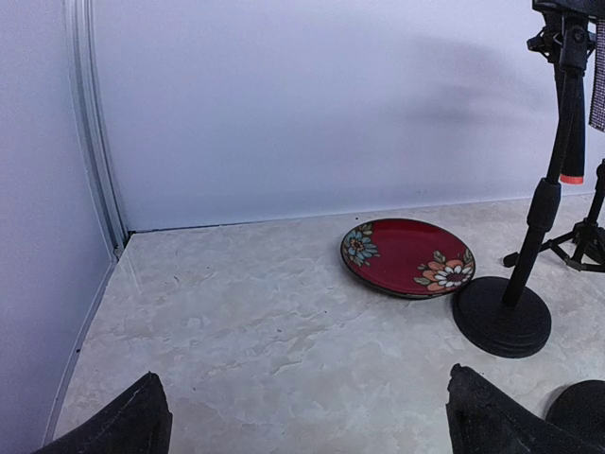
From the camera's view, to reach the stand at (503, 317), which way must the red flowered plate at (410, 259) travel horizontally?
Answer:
right
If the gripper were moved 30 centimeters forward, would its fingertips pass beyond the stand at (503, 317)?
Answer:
yes
